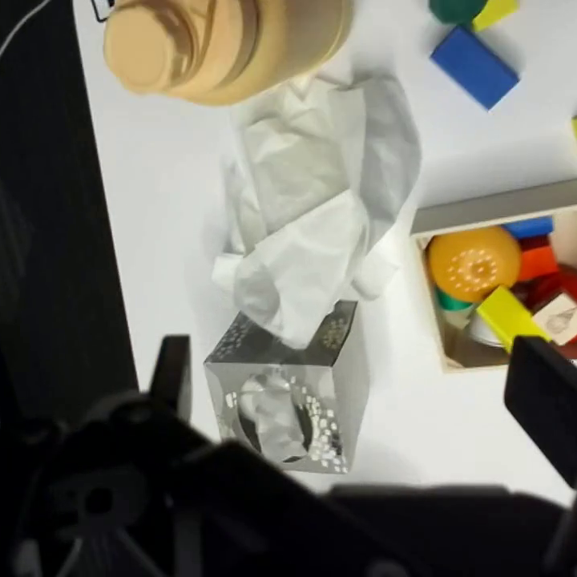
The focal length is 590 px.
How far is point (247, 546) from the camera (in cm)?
8.1
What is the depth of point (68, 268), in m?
1.66
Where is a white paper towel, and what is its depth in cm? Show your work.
Location: (322, 171)
Opposite edges: (303, 347), (330, 84)
Size in pixels = √((330 - 303)² + (347 - 84)²) = 264 px
Actual size ≈ 20.8 cm
Depth = focal length × actual size / size in pixels = 590 × 20.8 / 264 = 46.5 cm
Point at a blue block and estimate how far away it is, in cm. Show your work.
Location: (478, 70)
Opposite edges: (444, 39), (504, 94)
Size in pixels = √((504 - 444)² + (94 - 39)²) = 81 px
Actual size ≈ 6.1 cm
Depth = focal length × actual size / size in pixels = 590 × 6.1 / 81 = 44.4 cm
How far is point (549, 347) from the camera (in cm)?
14.6
